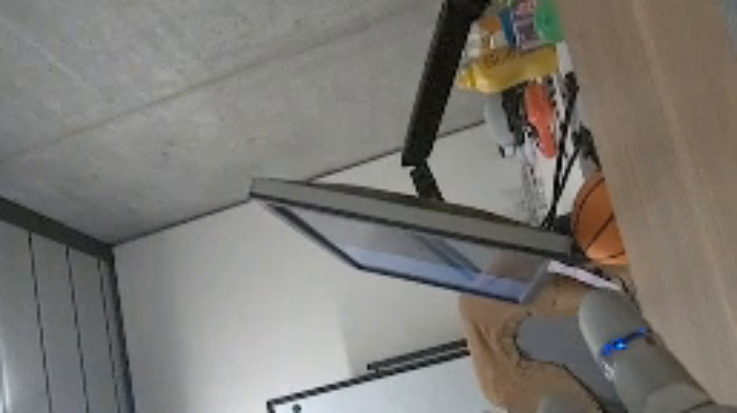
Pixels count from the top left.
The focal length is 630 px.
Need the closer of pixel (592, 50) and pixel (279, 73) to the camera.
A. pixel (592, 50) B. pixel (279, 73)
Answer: A. pixel (592, 50)
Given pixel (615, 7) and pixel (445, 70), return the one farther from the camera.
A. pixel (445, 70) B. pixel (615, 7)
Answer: A. pixel (445, 70)
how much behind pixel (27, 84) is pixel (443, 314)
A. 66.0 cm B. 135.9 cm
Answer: A. 66.0 cm
